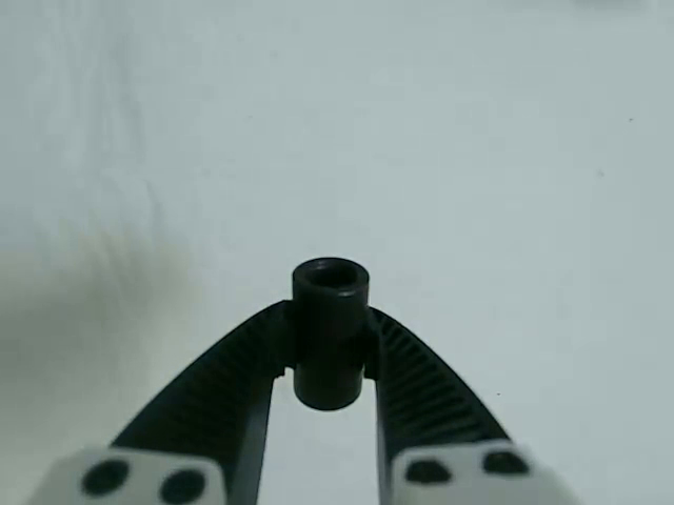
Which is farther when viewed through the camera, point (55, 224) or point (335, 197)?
point (335, 197)

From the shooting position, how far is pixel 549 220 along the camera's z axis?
0.245 metres

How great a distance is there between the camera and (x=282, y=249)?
20.2cm

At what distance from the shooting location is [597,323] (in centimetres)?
24.4

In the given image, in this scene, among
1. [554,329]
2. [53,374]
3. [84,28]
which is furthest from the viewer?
[554,329]

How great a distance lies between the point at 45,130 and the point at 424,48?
0.174 meters

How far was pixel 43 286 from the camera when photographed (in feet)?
0.572

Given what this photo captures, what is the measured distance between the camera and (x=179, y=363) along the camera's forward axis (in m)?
0.184

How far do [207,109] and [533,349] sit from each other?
0.186 metres

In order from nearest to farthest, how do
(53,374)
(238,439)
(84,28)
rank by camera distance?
1. (238,439)
2. (53,374)
3. (84,28)

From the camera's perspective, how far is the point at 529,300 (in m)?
0.234

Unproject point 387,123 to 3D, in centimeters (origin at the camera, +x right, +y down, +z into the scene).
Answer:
(1.9, -6.1, 22.6)

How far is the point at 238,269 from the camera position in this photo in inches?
7.70

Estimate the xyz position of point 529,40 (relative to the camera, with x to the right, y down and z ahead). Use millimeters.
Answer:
(100, -116, 260)

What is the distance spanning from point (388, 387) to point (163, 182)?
0.445 feet

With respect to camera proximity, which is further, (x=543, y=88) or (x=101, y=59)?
(x=543, y=88)

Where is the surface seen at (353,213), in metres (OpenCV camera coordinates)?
(0.003, -0.018, 0.214)

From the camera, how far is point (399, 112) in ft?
0.752

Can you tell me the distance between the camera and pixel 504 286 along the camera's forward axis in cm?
23.2

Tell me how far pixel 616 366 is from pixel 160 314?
0.725 feet

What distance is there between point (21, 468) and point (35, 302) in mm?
58

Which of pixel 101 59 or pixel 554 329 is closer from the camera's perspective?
pixel 101 59

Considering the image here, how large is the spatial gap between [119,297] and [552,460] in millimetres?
205
